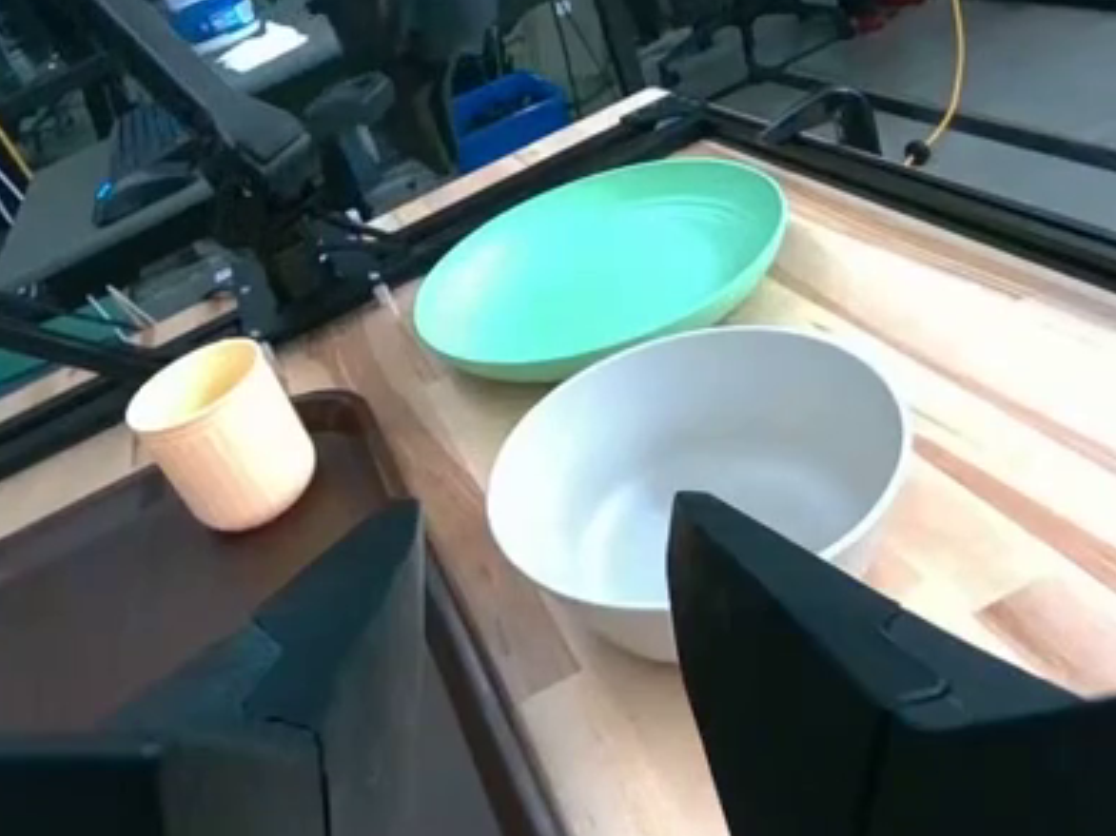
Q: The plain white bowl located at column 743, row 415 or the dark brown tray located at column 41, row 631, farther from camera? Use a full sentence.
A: Between the dark brown tray located at column 41, row 631 and the plain white bowl located at column 743, row 415, the one that lies farther from the camera is the dark brown tray.
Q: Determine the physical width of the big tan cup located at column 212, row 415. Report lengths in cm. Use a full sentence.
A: Measured across, the big tan cup located at column 212, row 415 comes to 8.0 cm.
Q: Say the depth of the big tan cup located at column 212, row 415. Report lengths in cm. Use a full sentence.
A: In camera coordinates, the big tan cup located at column 212, row 415 has a depth of 50.4 cm.
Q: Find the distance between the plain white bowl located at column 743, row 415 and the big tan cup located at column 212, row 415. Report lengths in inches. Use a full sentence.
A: Taking depth into account, the plain white bowl located at column 743, row 415 and the big tan cup located at column 212, row 415 are 10.9 in apart.
